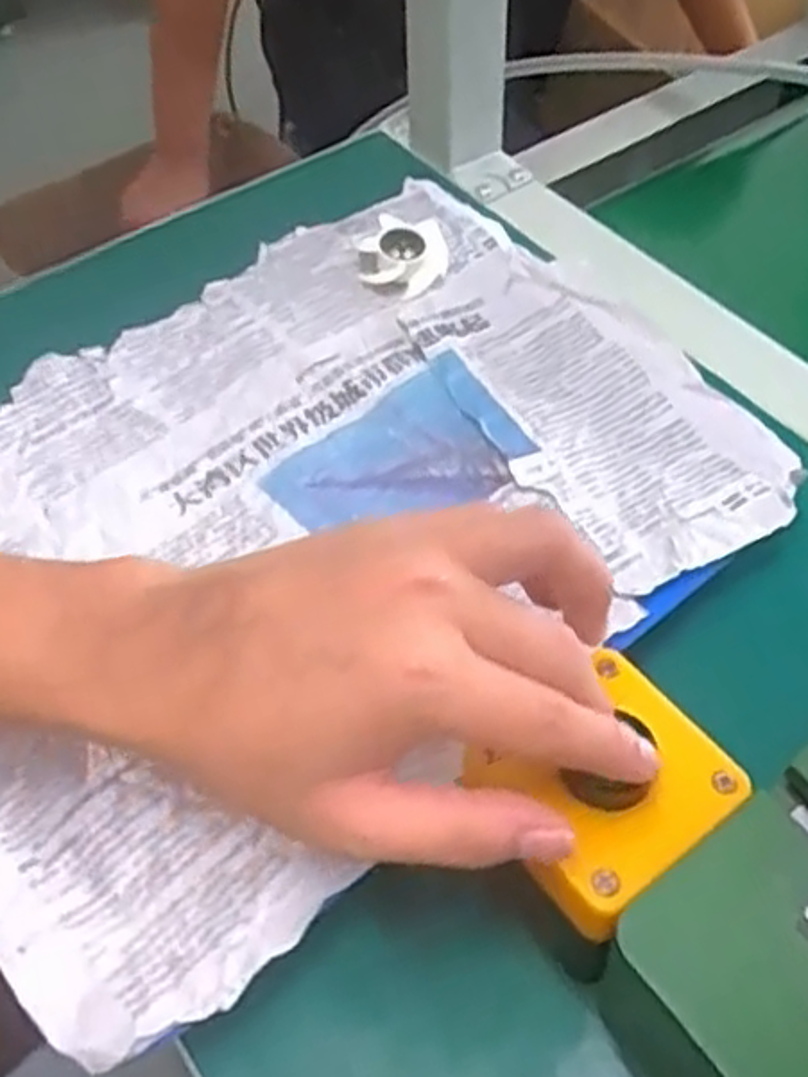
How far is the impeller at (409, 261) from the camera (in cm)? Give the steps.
Edge pixels: (357, 256), (449, 256)
Real span ≈ 4.5 cm
Apparent span = 449 − 357 = 92 px
Focal length ≈ 1140 px
Distance = focal length × real span / apparent span = 1140 × 4.5 / 92 = 55.8 cm
